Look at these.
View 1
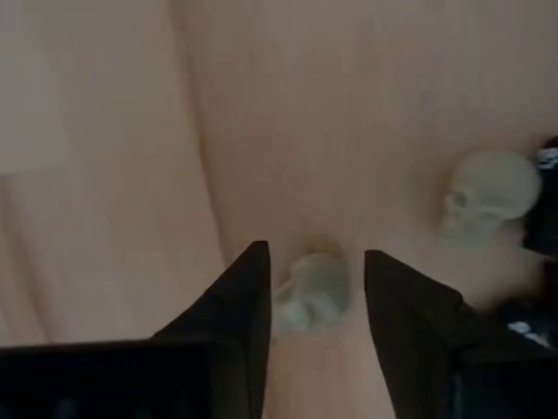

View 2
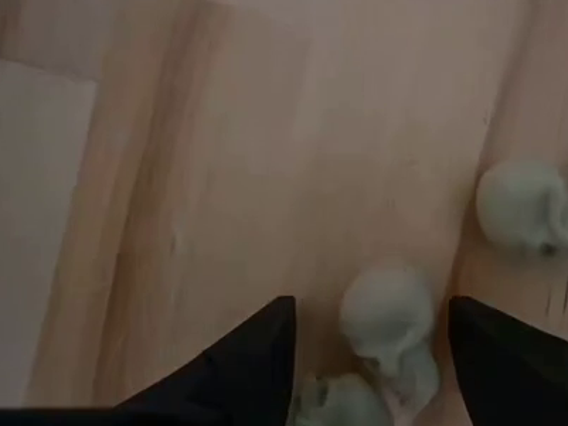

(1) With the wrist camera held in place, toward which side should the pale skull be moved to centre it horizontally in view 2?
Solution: left
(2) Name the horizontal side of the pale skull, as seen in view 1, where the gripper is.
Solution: left
